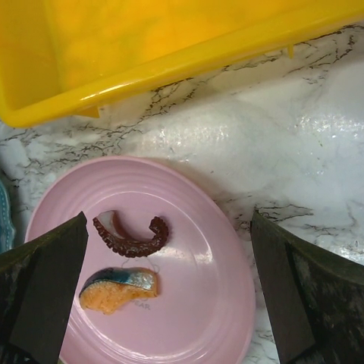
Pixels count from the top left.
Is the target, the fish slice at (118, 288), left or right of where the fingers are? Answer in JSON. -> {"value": "left"}
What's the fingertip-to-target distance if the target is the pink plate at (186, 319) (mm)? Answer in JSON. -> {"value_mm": 128}
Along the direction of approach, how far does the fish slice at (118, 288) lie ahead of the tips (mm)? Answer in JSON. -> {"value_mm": 11}
